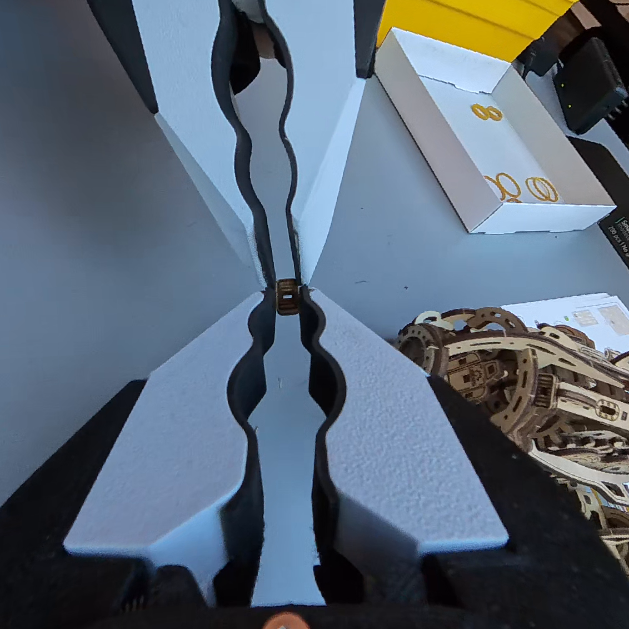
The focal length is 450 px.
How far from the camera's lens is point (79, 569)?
58 millimetres

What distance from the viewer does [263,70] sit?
1.066ft

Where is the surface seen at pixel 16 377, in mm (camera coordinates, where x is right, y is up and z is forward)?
(-108, -23, 154)

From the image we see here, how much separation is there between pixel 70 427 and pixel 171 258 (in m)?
0.089

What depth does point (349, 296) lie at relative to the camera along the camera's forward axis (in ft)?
0.828

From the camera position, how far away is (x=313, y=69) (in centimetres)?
13.0

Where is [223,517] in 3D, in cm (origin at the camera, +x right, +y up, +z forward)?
(-1.4, -3.1, 6.7)

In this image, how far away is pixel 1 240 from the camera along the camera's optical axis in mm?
176

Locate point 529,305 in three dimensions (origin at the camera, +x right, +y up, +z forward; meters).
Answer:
(0.152, 0.006, 0.329)

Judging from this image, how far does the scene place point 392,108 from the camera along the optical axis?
38.3cm

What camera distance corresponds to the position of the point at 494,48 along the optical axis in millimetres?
479

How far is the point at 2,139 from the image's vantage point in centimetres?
20.0

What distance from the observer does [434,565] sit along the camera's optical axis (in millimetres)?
62
